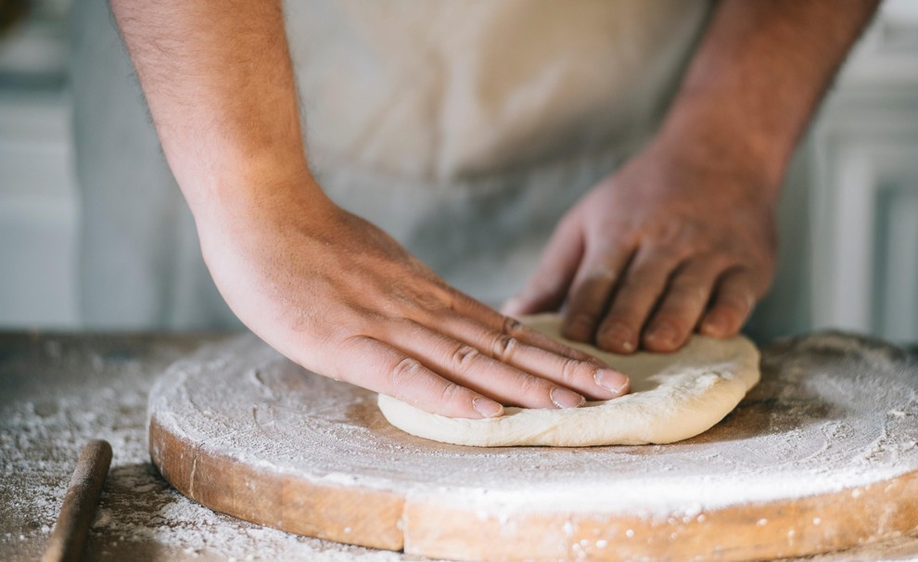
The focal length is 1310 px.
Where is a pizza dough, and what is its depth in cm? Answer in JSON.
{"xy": [618, 420], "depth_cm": 57.9}
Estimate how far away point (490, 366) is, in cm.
60.1
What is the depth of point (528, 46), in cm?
85.6
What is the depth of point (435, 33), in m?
0.84
